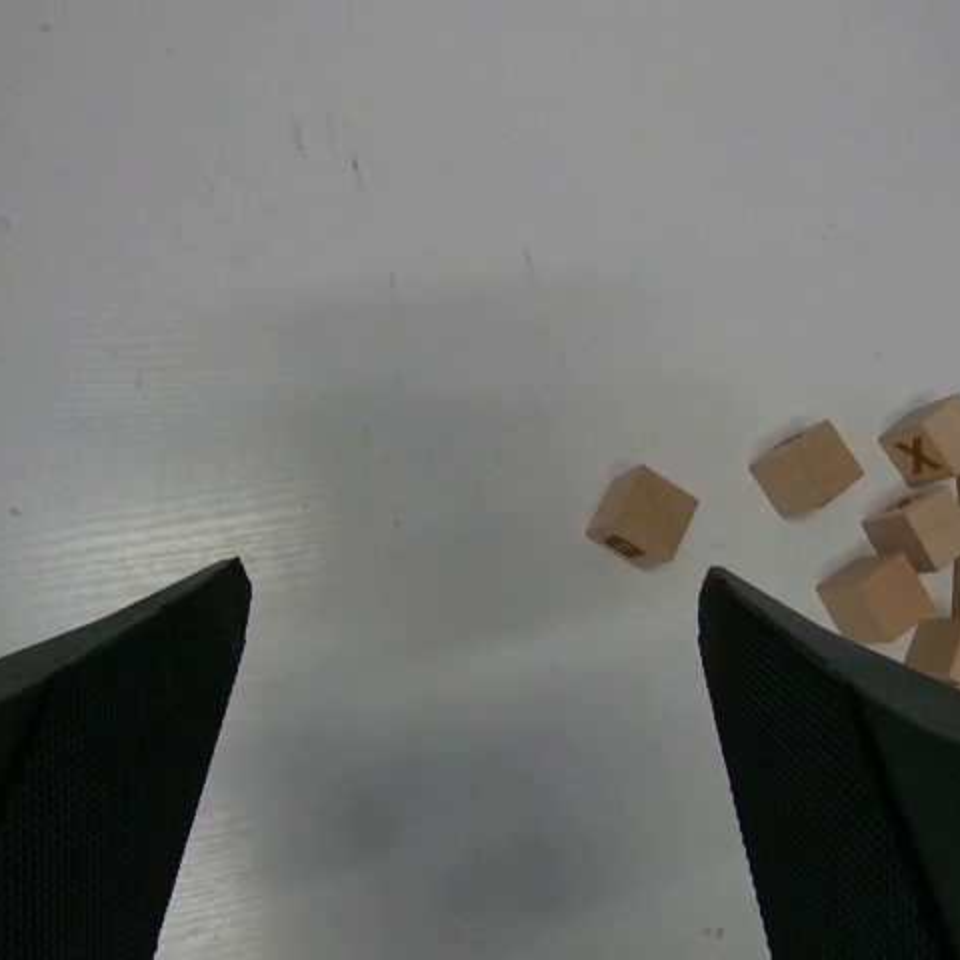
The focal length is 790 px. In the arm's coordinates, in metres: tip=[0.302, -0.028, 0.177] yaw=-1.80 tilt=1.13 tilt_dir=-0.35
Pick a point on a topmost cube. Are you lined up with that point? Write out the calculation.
Topmost cube: pixel (939, 439)
Spot straight below the gripper: (385, 625)
Gap right in the image ~ 0.249 m
Gap up in the image ~ 0.089 m
Image right, in the arm's axes = (cos(yaw), sin(yaw)) = (cos(-1.80), sin(-1.80)) = (-0.227, -0.974)
Image up, in the arm's axes = (-sin(yaw), cos(yaw)) = (0.974, -0.227)
Move = gap right * image right + gap up * image up = 0.249 * (-0.227, -0.974) + 0.089 * (0.974, -0.227) = (0.030, -0.263) m
New position = tip + move = (0.302, -0.028) + (0.030, -0.263) = (0.332, -0.291) m
Distance to move = sqrt(0.030**2 + (-0.263)**2) = 0.265 m
Lined up (within 0.02 m)? 0.265 >= 0.02, so no
